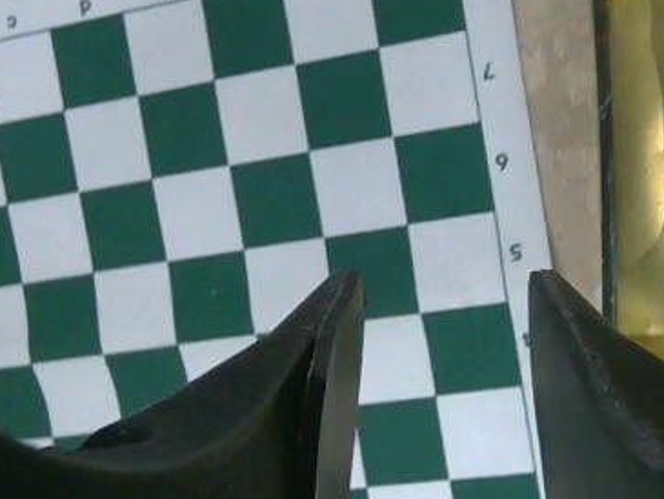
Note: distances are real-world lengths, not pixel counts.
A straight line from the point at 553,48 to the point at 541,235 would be 8 cm long.
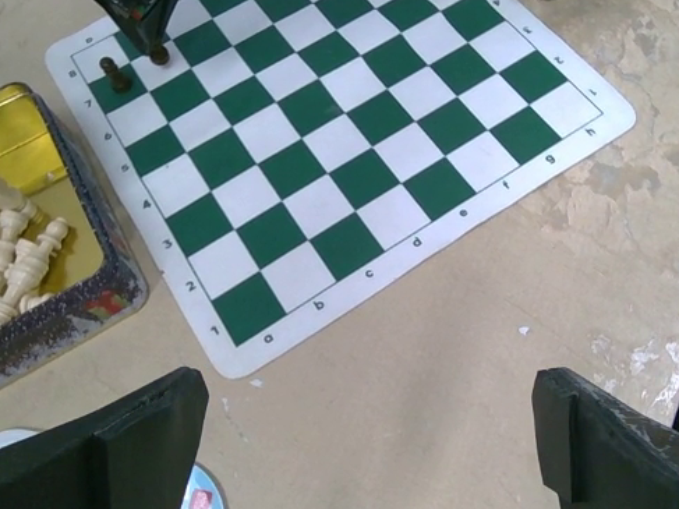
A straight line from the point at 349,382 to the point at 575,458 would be 25 cm long.
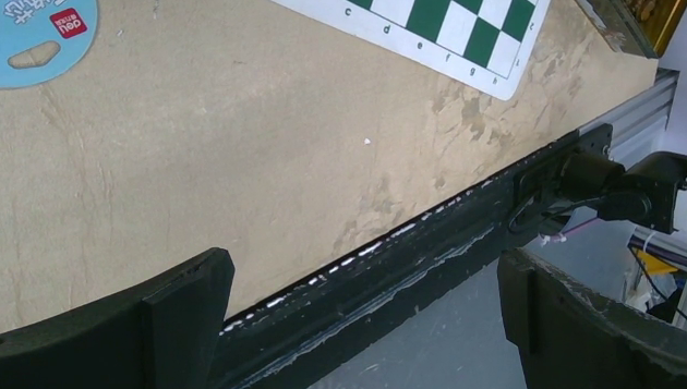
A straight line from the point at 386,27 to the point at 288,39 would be 8 cm long.
